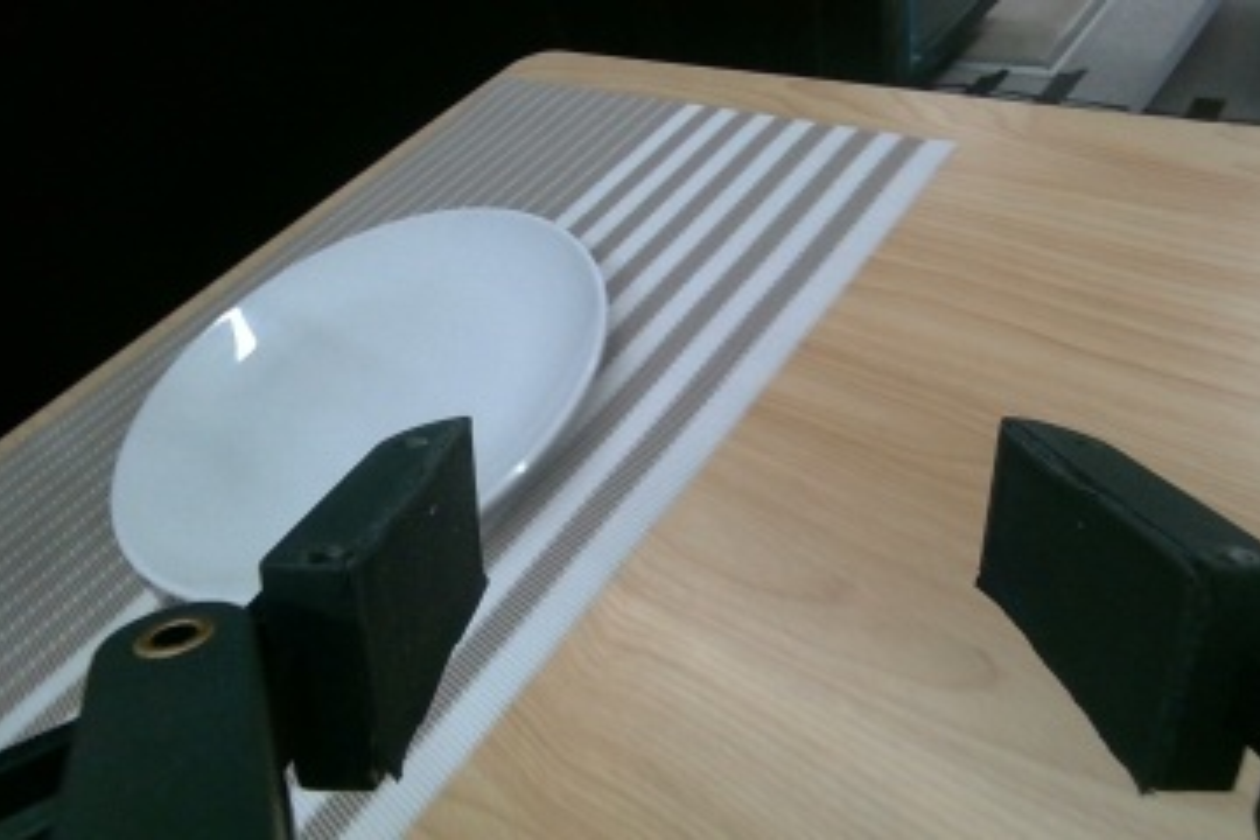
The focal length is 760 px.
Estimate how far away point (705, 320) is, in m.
0.294
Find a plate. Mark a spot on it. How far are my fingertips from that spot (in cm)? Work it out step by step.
Where the fingertips would meet: pixel (730, 463), depth ≈ 11.2 cm
Plate: pixel (432, 323), depth ≈ 33.5 cm
Forward = object depth - fingertip depth = 33.5 - 11.2 = 22.3 cm
Right of the fingertips ≈ -11.4 cm
Down from the fingertips ≈ -4.9 cm
Straight-line distance = sqrt(forward^2 + right^2 + down^2) = sqrt(22.3^2 + (-11.4)^2 + (-4.9)^2) = 25.5 cm
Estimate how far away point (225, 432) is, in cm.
31.9
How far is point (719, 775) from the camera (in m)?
0.185
